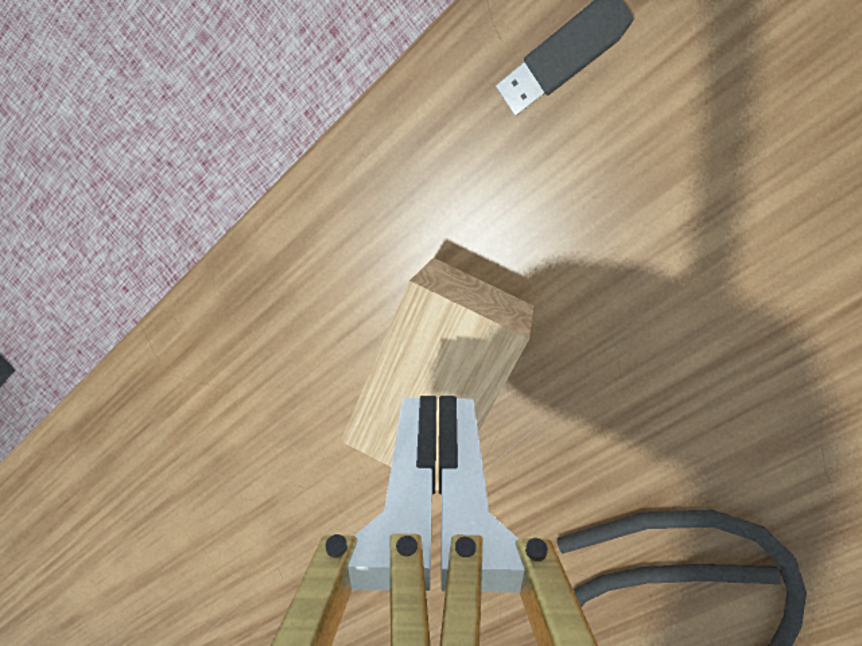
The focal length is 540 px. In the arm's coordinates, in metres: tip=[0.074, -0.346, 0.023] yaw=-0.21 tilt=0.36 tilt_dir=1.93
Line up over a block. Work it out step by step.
Block: at (439, 353)
Going straight down, the gripper lands at: (455, 369)
Offset right in the picture ≈ -0.005 m
Offset up in the picture ≈ 0.006 m
Picture right, in the arm's axes = (cos(yaw), sin(yaw)) = (cos(-0.21), sin(-0.21)) = (0.978, -0.208)
Picture up, in the arm's axes = (-sin(yaw), cos(yaw)) = (0.208, 0.978)
Move = offset right × picture right + offset up × picture up = -0.005 × (0.978, -0.208) + 0.006 × (0.208, 0.978) = (-0.004, 0.007) m
Goal = tip + move = (0.074, -0.346) + (-0.004, 0.007) = (0.070, -0.339) m
Distance to move = √((-0.004)² + 0.007²) = 0.008 m
Lined up to begin with (within 0.02 m)? 0.008 < 0.02, so yes
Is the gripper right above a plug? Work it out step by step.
Plug: at (566, 53)
Going straight down, the gripper lands at: (455, 369)
Offset right in the picture ≈ 0.029 m
Offset up in the picture ≈ 0.101 m
Picture right, in the arm's axes = (cos(yaw), sin(yaw)) = (cos(-0.21), sin(-0.21)) = (0.978, -0.208)
Picture up, in the arm's axes = (-sin(yaw), cos(yaw)) = (0.208, 0.978)
Move = offset right × picture right + offset up × picture up = 0.029 × (0.978, -0.208) + 0.101 × (0.208, 0.978) = (0.049, 0.093) m
Goal = tip + move = (0.074, -0.346) + (0.049, 0.093) = (0.123, -0.253) m
Distance to move = √(0.049² + 0.093²) = 0.105 m
Lined up (within 0.02 m)? 0.105 ≥ 0.02, so no
